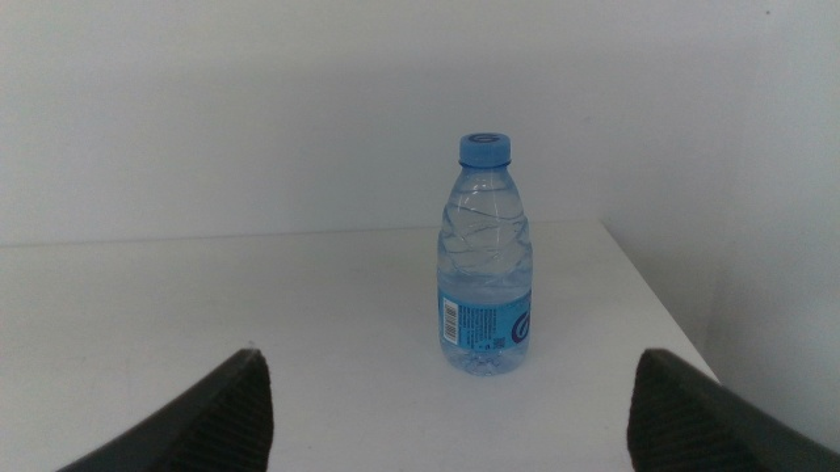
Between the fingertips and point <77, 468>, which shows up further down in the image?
In the image, point <77, 468> appears further down.
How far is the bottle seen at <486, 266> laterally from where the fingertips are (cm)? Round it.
Probably 4 centimetres right.
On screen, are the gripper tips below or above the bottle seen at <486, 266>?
In the camera image, the gripper tips are below the bottle seen at <486, 266>.
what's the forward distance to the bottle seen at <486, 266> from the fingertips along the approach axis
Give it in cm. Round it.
Around 26 centimetres forward.
